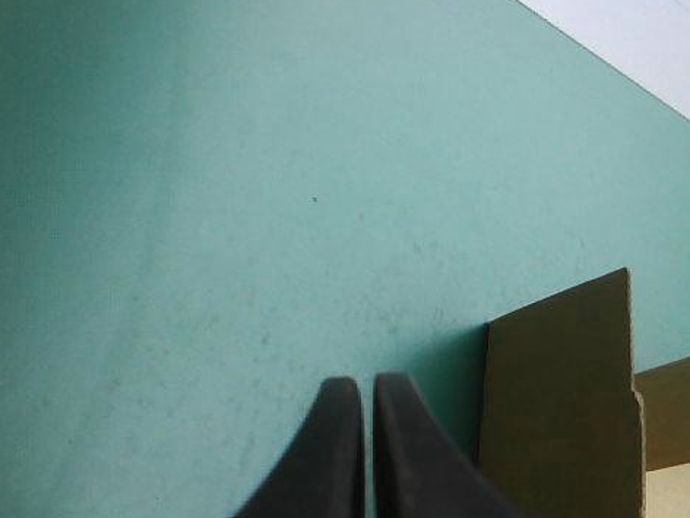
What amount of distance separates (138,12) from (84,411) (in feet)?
0.665

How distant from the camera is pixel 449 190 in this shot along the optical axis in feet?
1.444

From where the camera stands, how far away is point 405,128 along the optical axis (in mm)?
440

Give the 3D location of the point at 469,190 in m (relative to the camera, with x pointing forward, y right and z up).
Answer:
(0.450, 0.078, 0.043)

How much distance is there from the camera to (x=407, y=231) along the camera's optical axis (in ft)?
1.351

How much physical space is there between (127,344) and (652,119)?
466 millimetres

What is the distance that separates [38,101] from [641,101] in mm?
463

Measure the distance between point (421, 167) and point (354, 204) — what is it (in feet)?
0.198

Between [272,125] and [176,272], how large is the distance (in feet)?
0.342

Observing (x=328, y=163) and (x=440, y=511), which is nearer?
(x=440, y=511)

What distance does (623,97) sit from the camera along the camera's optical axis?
0.577 meters

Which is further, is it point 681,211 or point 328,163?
point 681,211

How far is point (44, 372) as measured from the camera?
290 millimetres

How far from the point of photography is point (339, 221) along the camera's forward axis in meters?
0.390

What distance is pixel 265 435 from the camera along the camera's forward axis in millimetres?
327

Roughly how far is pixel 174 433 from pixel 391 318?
13.0 centimetres

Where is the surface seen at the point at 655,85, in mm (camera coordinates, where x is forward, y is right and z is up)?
(604, 261, 146)

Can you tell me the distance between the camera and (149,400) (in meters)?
0.307

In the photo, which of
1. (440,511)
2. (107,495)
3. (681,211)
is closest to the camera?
(440,511)

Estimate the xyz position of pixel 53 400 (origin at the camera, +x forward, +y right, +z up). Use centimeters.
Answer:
(28.9, -11.4, -5.5)

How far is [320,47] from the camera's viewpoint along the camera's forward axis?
1.402 ft

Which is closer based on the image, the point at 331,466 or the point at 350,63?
the point at 331,466

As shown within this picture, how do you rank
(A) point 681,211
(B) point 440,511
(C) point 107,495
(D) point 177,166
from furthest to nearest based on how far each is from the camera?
(A) point 681,211, (D) point 177,166, (C) point 107,495, (B) point 440,511
